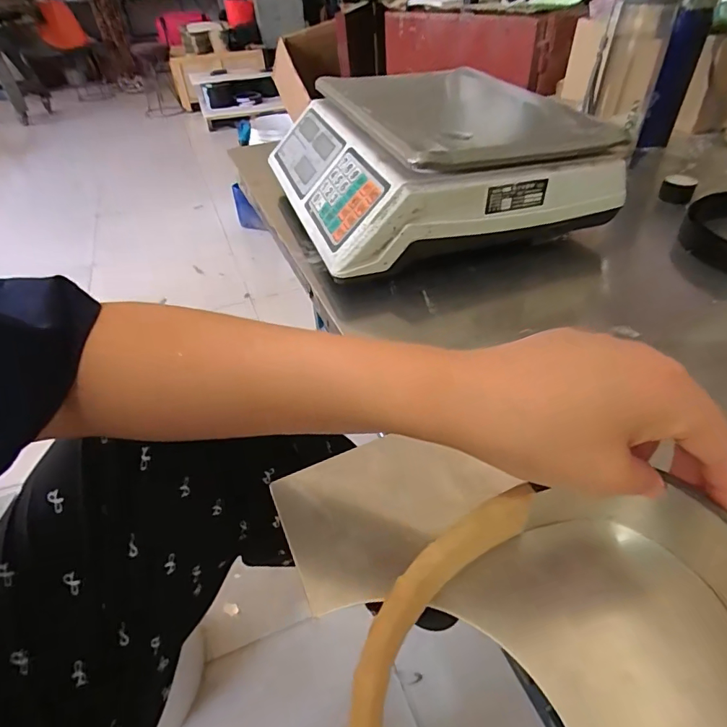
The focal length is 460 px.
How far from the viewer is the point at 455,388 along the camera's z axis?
0.185 m

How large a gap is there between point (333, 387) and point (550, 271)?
0.388m

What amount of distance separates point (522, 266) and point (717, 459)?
33.6 cm

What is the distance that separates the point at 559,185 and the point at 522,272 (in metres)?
0.094

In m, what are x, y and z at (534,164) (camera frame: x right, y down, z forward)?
(0.159, -0.185, 0.424)

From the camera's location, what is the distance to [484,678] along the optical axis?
31.87 inches

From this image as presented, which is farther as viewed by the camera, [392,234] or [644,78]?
[644,78]

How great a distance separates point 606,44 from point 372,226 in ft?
1.713

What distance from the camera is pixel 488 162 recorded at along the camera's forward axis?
409 mm

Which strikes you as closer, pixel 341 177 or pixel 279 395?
pixel 279 395

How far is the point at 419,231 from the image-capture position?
1.380ft

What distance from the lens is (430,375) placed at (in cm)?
19.2

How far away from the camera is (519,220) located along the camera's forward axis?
0.452 metres

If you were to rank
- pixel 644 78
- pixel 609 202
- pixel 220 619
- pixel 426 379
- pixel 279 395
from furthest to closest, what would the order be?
pixel 220 619 > pixel 644 78 > pixel 609 202 > pixel 279 395 > pixel 426 379

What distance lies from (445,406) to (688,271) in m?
0.460

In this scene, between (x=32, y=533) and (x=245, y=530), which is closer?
(x=32, y=533)

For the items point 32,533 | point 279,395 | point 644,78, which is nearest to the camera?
point 279,395

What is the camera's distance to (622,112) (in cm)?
66.5

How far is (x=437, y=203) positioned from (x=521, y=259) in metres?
0.134

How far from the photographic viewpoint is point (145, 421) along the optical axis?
25.8cm

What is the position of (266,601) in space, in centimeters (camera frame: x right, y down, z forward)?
(-19.8, 48.6, 96.1)

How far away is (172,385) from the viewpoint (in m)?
0.238

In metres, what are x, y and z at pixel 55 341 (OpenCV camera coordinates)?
(-0.142, -0.011, 0.216)
